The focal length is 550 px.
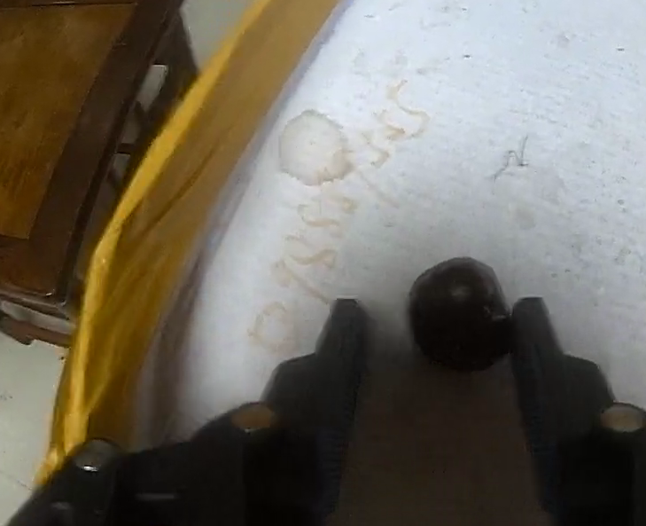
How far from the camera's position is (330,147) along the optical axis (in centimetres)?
15.2

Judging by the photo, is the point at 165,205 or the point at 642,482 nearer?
the point at 642,482

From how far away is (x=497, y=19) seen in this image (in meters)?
0.175

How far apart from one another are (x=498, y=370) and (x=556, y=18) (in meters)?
0.135

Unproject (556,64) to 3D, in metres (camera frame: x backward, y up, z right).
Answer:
(-0.166, 0.068, 0.080)

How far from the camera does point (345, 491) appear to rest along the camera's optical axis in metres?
0.118

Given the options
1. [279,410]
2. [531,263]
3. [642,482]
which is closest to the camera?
[642,482]

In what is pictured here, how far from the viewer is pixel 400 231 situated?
0.143 meters

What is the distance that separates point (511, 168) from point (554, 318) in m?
0.046

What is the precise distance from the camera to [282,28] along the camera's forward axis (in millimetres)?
134

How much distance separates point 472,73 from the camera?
0.164 metres

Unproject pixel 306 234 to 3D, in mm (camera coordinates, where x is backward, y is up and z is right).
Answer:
(-142, 7, -4)

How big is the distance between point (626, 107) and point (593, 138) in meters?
0.023

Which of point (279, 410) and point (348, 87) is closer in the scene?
point (279, 410)

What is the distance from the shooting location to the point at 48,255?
467mm

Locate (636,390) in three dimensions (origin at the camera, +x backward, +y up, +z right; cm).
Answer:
(-12.3, -3.6, 7.9)

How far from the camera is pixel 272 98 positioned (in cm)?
14.6

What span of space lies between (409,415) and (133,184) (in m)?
0.079

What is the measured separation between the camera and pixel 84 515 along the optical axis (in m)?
0.068

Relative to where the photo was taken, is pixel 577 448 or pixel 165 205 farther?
pixel 165 205

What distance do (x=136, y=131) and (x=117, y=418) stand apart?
61.4 cm

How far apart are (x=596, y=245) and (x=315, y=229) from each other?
0.257 ft

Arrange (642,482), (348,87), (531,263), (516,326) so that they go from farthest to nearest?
(348,87)
(531,263)
(516,326)
(642,482)
